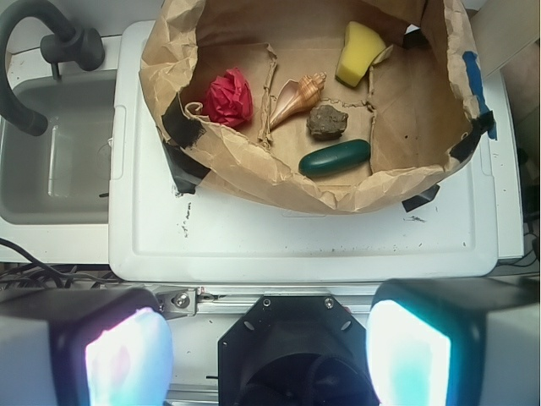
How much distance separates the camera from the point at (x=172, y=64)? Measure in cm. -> Approximately 19.4 cm.
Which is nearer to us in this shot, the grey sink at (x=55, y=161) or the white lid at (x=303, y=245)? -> The closer one is the white lid.
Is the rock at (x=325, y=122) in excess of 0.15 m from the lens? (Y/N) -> Y
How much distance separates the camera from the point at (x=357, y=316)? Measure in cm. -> Maybe 27.5 cm.
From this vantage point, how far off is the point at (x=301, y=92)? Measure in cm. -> 26.3 cm or so.
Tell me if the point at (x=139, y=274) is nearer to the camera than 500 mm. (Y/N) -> Y
